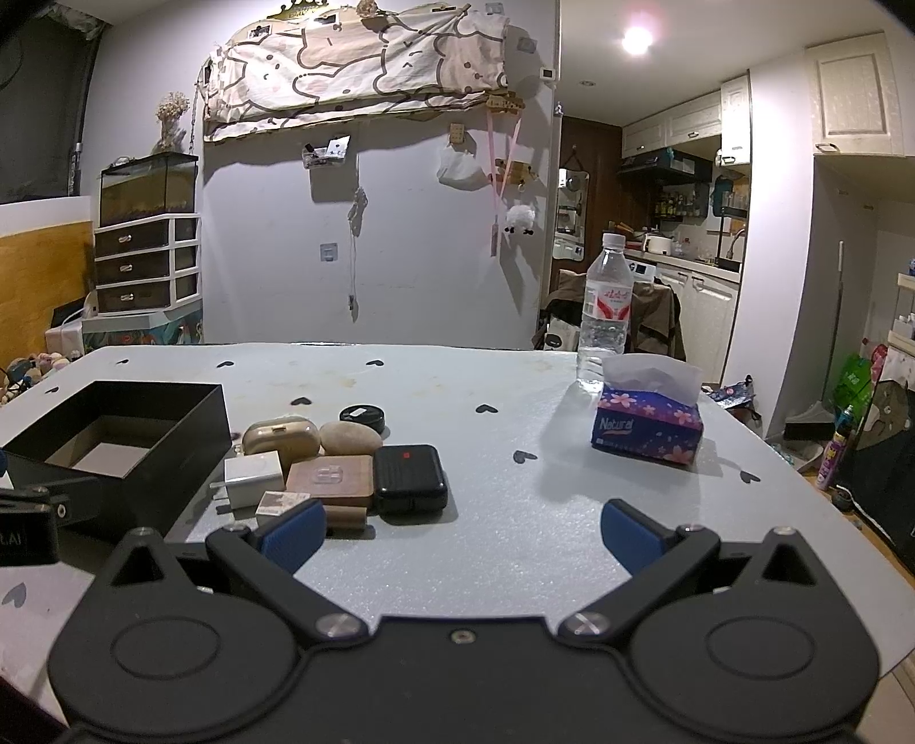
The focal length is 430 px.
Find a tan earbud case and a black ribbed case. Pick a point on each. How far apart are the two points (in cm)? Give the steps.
Tan earbud case: at (281, 438), depth ≈ 35.1 cm
Black ribbed case: at (409, 478), depth ≈ 33.4 cm
Difference in the image plane ≈ 12.2 cm
Depth difference = 35.1 − 33.4 = 1.7 cm
Straight-line distance = √(difference in the image plane² + depth difference²) = √(12.2² + 1.7²) = 12.3 cm
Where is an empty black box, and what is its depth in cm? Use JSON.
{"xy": [115, 441], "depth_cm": 36.2}
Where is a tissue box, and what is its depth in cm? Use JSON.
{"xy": [649, 427], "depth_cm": 40.4}
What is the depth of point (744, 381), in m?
1.608
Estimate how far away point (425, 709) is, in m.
0.040
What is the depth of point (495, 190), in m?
1.147
